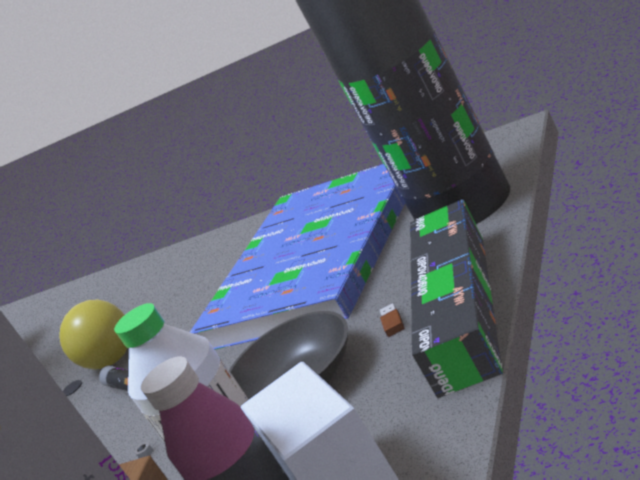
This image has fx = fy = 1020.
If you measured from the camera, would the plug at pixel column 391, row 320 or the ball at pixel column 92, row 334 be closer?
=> the plug
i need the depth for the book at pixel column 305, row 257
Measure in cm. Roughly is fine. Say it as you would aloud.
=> ninety-two centimetres
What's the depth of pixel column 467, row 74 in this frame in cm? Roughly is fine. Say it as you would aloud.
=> three hundred fifty-nine centimetres
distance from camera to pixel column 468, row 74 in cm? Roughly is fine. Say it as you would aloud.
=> three hundred fifty-nine centimetres
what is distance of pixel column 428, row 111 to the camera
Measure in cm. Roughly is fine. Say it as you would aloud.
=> eighty-two centimetres
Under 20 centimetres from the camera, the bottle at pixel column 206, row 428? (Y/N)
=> N
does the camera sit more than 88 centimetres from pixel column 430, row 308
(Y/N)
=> N
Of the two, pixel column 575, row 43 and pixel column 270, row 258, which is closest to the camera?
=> pixel column 270, row 258
